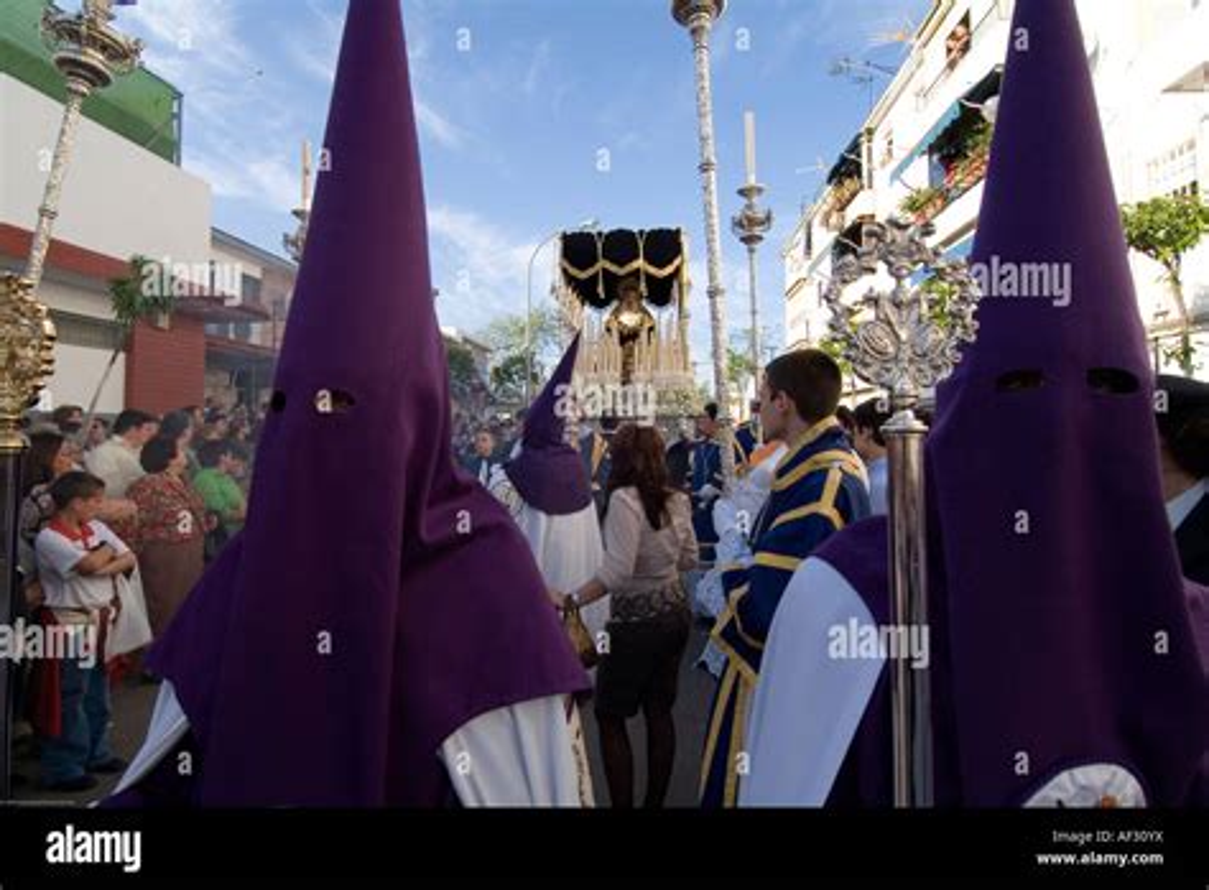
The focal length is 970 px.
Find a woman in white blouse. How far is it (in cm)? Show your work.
Location: (644, 613)
Edges: (628, 807), (644, 429)
Span in pixels = sqrt((644 - 628)^2 + (807 - 429)^2) = 378 px
Real span ≈ 147.1 cm
Depth = focal length * real span / span in pixels = 970 * 147.1 / 378 = 377.5 cm
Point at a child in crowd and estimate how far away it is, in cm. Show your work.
Location: (87, 613)
Edges: (80, 473), (80, 789)
Span in pixels = 789 - 473 = 316 px
Real span ≈ 141.5 cm
Depth = focal length * real span / span in pixels = 970 * 141.5 / 316 = 434.4 cm
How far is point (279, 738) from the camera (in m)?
1.856
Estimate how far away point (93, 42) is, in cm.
253.6
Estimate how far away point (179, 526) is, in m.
5.540
